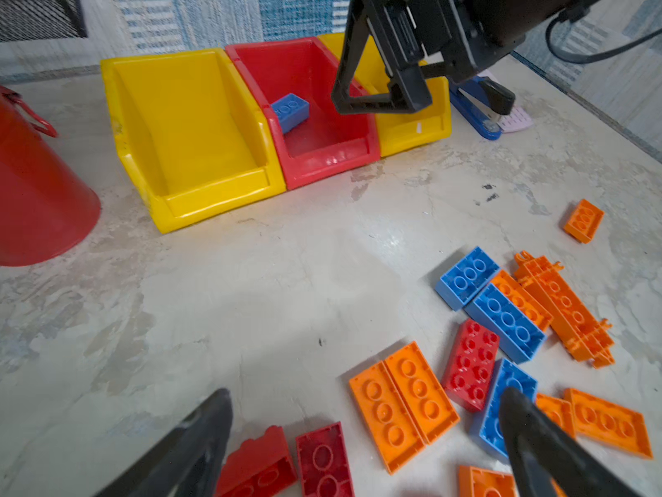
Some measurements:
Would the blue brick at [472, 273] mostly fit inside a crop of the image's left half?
no
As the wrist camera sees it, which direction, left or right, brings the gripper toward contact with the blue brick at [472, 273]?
right
